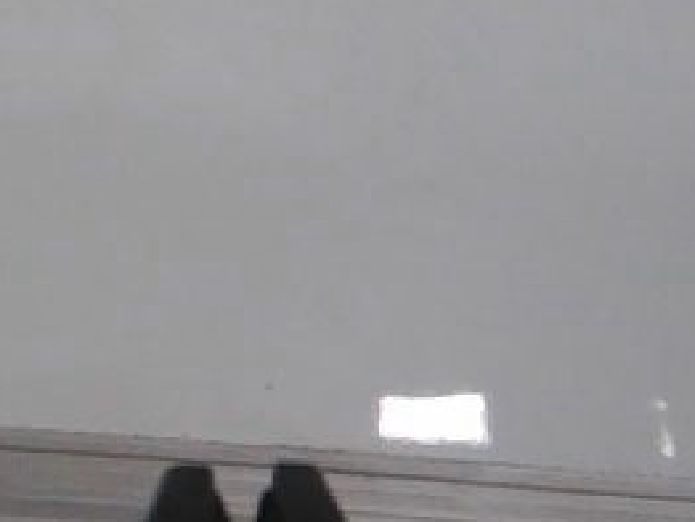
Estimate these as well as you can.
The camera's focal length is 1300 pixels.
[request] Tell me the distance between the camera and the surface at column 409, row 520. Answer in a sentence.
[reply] From where the picture was taken, the surface at column 409, row 520 is about 0.18 m away.
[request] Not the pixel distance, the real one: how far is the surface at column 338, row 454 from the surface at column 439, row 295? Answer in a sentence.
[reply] A straight line from the surface at column 338, row 454 to the surface at column 439, row 295 would be 0.03 m long.
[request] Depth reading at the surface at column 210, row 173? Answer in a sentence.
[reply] The surface at column 210, row 173 is at a depth of 0.18 m.
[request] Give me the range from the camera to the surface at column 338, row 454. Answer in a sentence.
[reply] The depth of the surface at column 338, row 454 is 0.18 m.
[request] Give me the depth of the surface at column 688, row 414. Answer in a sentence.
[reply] From the lens, the surface at column 688, row 414 is about 0.19 m away.
